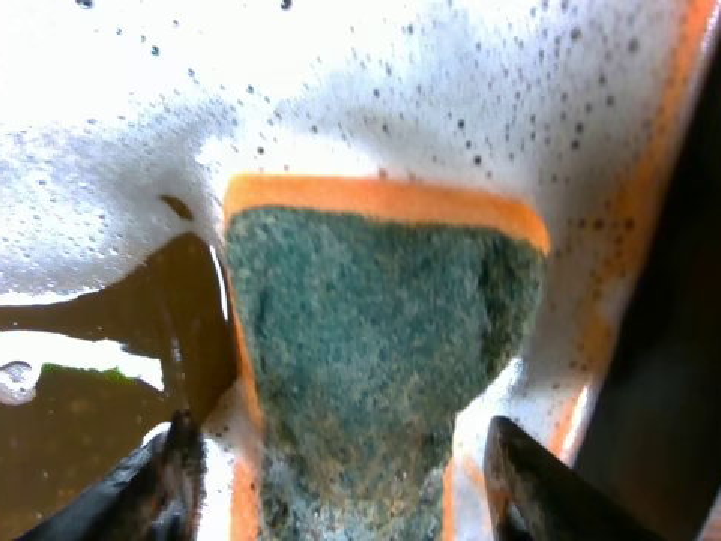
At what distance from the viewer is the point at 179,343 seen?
9.6 cm

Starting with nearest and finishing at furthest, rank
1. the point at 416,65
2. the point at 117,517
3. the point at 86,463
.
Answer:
the point at 117,517 → the point at 416,65 → the point at 86,463

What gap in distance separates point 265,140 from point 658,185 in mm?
73

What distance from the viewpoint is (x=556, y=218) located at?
0.10 m

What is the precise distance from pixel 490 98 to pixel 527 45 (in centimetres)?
1.0

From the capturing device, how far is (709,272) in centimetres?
8.5

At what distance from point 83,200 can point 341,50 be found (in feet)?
0.17

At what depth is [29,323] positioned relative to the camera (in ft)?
0.29

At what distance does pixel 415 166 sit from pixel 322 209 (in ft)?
0.06

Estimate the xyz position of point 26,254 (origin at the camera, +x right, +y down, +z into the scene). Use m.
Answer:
(-0.060, -0.003, 0.085)

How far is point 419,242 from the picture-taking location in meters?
0.08

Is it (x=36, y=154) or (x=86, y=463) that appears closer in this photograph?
(x=36, y=154)

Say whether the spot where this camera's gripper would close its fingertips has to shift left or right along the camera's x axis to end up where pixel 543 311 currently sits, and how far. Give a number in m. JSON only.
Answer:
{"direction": "right", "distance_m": 0.042}

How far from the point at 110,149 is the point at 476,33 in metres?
0.06

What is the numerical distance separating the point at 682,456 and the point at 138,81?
115 mm

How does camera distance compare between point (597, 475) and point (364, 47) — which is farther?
point (597, 475)

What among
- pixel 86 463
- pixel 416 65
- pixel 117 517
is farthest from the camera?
pixel 86 463

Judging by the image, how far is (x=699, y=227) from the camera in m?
0.09

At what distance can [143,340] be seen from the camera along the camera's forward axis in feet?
0.31

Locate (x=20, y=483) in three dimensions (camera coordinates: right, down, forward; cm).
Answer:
(-7.4, 4.6, 10.3)

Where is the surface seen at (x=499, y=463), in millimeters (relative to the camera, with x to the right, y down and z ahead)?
(25, 34, 87)

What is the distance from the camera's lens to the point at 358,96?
3.24 inches

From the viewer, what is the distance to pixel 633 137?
9.0 cm

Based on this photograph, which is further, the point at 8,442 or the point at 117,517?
the point at 8,442

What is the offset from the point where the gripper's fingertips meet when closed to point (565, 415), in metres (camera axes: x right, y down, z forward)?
(0.050, -0.001, 0.016)

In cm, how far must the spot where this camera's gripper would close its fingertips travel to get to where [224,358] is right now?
2.9
